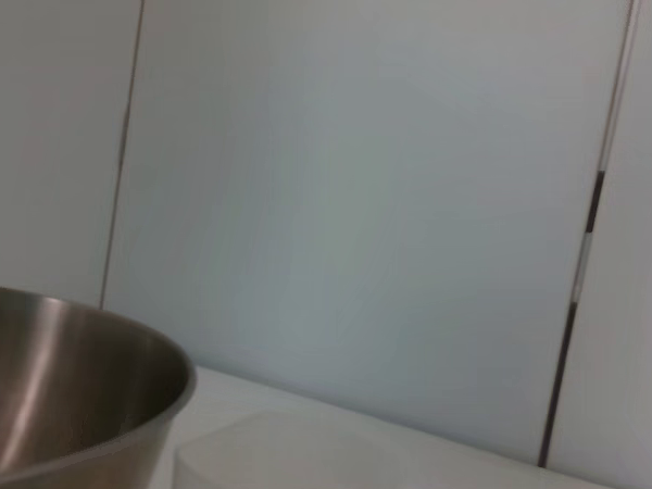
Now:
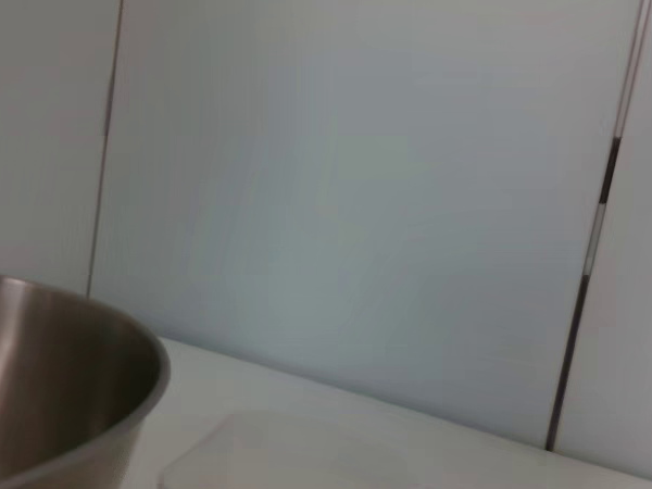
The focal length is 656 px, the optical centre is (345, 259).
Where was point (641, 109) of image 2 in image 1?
[623, 145]
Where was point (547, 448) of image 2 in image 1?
[539, 465]
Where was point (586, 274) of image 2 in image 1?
[574, 301]
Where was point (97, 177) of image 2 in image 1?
[109, 206]
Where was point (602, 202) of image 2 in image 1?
[588, 231]
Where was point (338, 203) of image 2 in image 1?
[340, 231]
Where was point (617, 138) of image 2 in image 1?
[602, 171]
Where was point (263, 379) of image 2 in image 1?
[267, 400]
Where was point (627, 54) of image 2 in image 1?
[609, 95]
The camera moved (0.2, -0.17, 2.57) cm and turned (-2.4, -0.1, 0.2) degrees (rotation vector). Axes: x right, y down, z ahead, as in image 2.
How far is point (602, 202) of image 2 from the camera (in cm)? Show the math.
Same point in image 1: (588, 231)
Lens distortion: small
With the camera's turn undone = (588, 231) rotated by (2.4, 0.1, -0.2) degrees = (590, 203)
Disparity in x = 590 − 602 = -12 px
Pixels from centre = 590 − 345 = 245 px
Depth = (focal length × move right − pixels from centre × move ahead) ÷ disparity = (656 × 0.2 − 245 × 2.57) ÷ (-12) = (131.2 − 629.65) ÷ (-12) = -498.45 ÷ (-12) = 41.5 cm
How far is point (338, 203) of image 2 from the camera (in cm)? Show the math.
Same point in image 1: (340, 231)
Lens distortion: small
With the camera's turn undone = (340, 231) rotated by (2.4, 0.1, -0.2) degrees = (341, 203)
Disparity in x = 341 − 338 = 3 px, too small to triangulate
Estimated depth ≈ 49.8 cm
